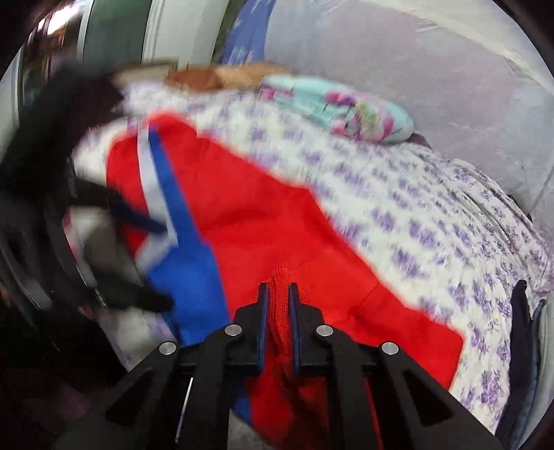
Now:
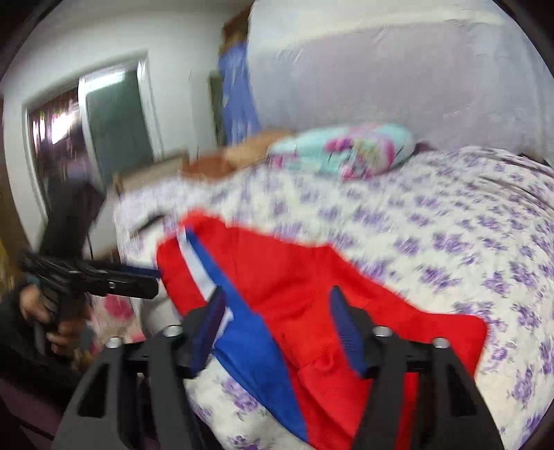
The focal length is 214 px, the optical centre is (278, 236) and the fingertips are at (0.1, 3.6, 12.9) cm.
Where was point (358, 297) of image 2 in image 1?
[328, 254]
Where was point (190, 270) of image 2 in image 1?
[141, 173]
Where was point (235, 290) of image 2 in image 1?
[187, 205]
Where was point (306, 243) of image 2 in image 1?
[280, 178]
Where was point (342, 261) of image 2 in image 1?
[317, 211]
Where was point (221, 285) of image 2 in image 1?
[171, 197]
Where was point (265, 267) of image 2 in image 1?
[229, 188]
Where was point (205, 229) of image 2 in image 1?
[171, 132]
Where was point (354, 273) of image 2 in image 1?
[326, 226]
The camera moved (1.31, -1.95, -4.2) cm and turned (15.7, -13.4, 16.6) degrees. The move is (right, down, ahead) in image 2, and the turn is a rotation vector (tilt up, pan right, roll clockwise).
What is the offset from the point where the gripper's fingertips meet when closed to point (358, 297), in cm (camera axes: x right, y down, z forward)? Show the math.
Match in image 1: (328, 254)
Lens distortion: too large to triangulate
Estimated depth ≈ 21.3 cm
Right of the camera ≈ 8.7 cm
Down from the camera ≈ 6.6 cm
From the fingertips = (right, down, depth) - fingertips = (8.7, 6.6, 21.3) - (0.1, 3.6, 12.9) = (8.6, 3.0, 8.4) cm
Between the fingers? no
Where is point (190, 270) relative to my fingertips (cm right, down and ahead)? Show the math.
Match in image 1: (141, 173)
Lens distortion: too large to triangulate
Estimated depth ≈ 26.6 cm
Right of the camera ≈ -11.7 cm
Down from the camera ≈ 4.6 cm
From the fingertips = (right, down, depth) - fingertips = (-11.7, 4.6, 26.6) - (0.1, 3.6, 12.9) = (-11.8, 1.0, 13.7) cm
Between the fingers? no
